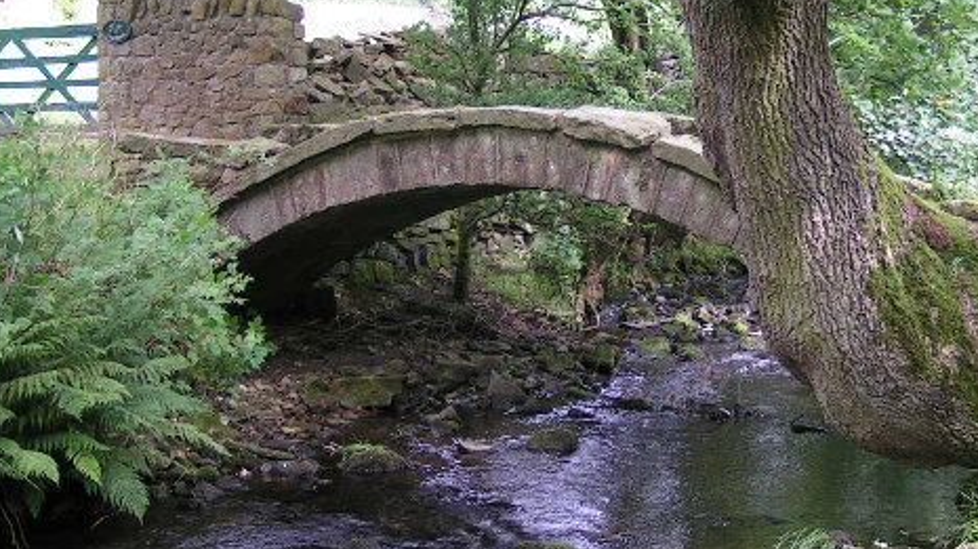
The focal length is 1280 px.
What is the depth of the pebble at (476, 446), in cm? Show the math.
Endpoints: (454, 443), (494, 448)
Actual span ≈ 27.9 cm
Span in pixels = √((494 - 454)² + (448 - 443)²) = 40 px
Distance = focal length × actual span / span in pixels = 1280 × 27.9 / 40 = 892.8 cm
